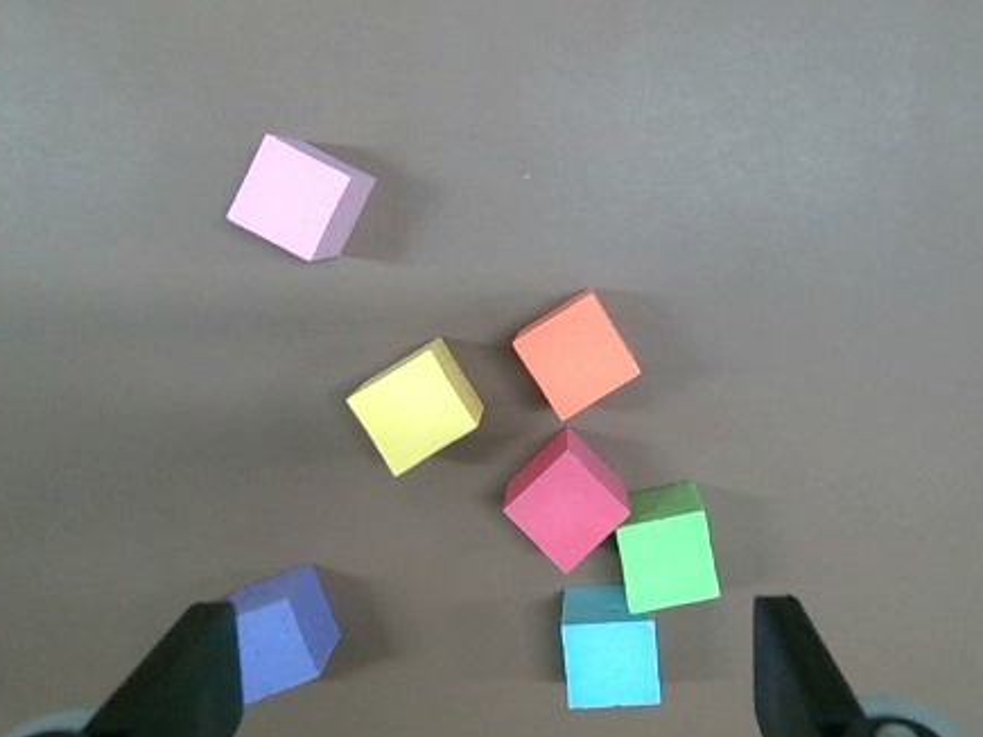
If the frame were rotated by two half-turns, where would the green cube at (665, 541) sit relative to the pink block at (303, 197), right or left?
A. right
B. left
A

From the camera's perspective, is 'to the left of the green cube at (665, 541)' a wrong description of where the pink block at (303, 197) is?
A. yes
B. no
B

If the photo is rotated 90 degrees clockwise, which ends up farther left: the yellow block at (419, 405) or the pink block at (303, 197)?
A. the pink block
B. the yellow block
B

